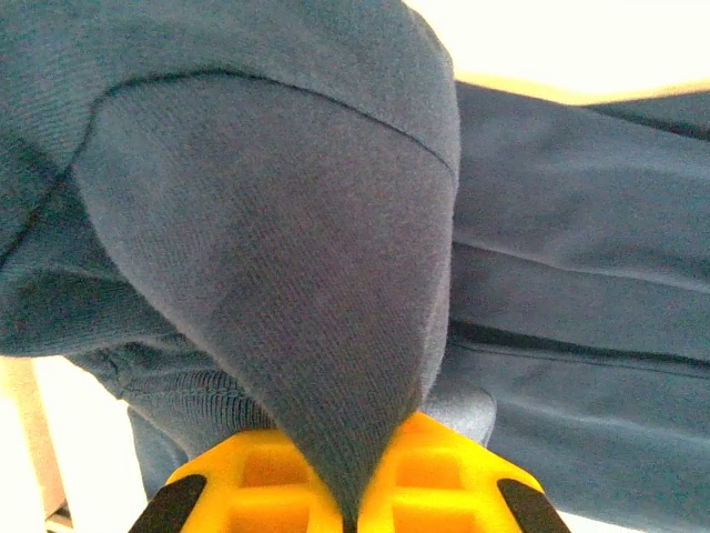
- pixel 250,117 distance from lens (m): 0.066
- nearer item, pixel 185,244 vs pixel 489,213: pixel 185,244
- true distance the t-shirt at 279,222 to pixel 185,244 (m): 0.014
